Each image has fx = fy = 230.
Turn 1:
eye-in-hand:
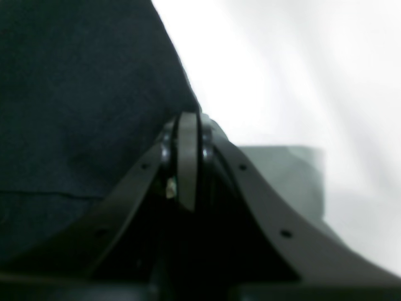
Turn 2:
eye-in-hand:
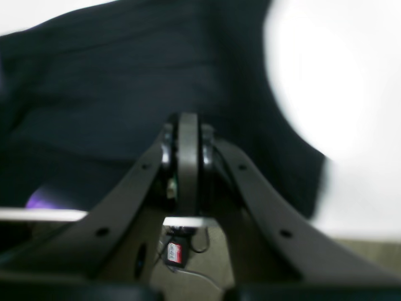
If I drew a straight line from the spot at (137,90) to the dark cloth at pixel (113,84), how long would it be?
0.023 metres
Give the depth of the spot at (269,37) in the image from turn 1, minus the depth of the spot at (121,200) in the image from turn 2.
0.050 metres
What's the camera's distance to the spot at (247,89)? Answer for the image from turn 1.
0.123 metres
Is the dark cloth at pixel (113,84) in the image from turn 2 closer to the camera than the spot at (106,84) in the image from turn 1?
no
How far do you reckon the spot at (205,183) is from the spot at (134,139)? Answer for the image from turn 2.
0.116 metres
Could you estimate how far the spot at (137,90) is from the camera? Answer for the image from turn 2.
0.192 metres
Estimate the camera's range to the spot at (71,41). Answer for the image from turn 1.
0.132 metres
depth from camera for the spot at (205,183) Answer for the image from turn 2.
0.097 metres
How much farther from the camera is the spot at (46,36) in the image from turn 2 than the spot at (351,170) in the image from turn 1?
0.082 metres
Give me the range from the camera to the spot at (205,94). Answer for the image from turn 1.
0.126 metres
